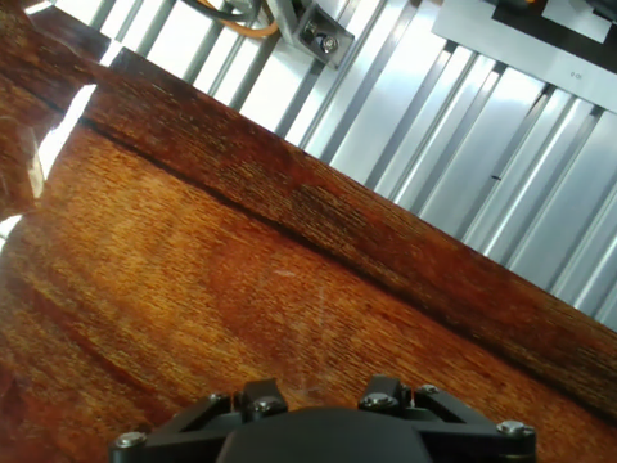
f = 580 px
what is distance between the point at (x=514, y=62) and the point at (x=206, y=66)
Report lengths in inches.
around 9.2 inches
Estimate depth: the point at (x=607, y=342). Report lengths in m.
around 0.439 metres
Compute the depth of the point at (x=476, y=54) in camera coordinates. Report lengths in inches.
around 17.1 inches
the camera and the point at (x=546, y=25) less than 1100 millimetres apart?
yes
